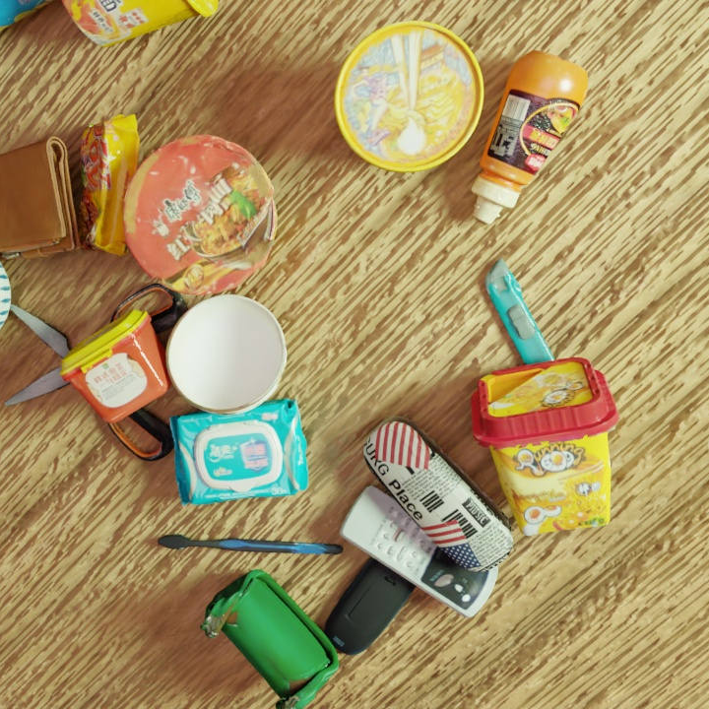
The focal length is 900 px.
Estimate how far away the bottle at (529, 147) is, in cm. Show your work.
Edges: (547, 53), (490, 224)
Physical size ≈ 15.8 cm
Size in the image = √((547 − 490)² + (224 − 53)²) = 180 px
Depth = focal length × physical size / size in the image = 900 × 15.8 / 180 = 79.0 cm
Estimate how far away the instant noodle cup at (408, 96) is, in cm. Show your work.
Edges: (334, 96), (484, 96)
Physical size ≈ 12.9 cm
Size in the image = 484 − 334 = 150 px
Depth = focal length × physical size / size in the image = 900 × 12.9 / 150 = 77.4 cm
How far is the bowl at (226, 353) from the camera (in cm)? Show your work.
Edges: (166, 353), (287, 354)
Physical size ≈ 11.6 cm
Size in the image = √((287 − 166)² + (354 − 353)²) = 121 px
Depth = focal length × physical size / size in the image = 900 × 11.6 / 121 = 86.3 cm
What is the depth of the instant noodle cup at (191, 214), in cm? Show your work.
Edges: (200, 134), (200, 296)
Physical size ≈ 14.9 cm
Size in the image = 296 − 134 = 162 px
Depth = focal length × physical size / size in the image = 900 × 14.9 / 162 = 82.8 cm
